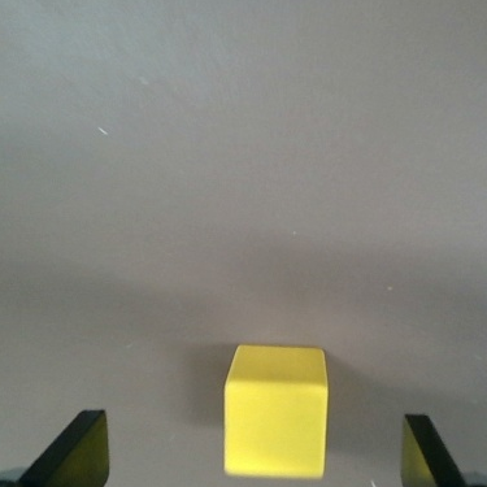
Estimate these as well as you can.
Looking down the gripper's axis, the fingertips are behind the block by 6.4 centimeters.
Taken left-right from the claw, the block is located 0.4 centimeters right.
